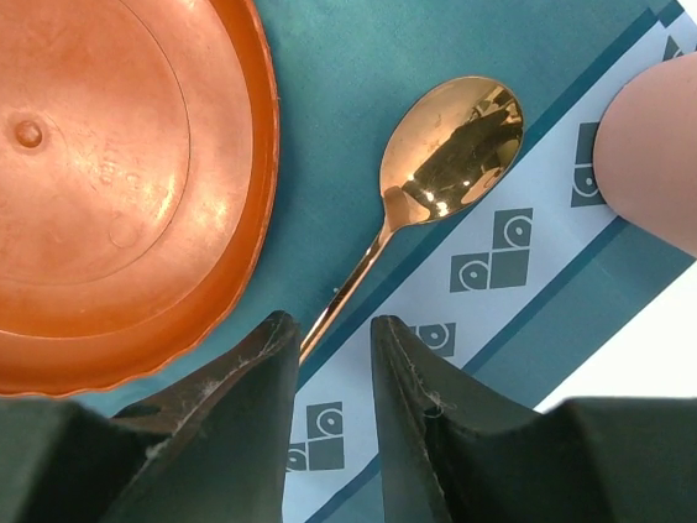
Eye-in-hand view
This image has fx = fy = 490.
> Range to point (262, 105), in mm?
151 mm
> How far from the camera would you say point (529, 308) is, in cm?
19.4 cm
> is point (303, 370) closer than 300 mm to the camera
yes
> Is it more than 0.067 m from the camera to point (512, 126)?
yes
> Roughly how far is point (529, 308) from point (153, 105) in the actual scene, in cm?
15.8 cm
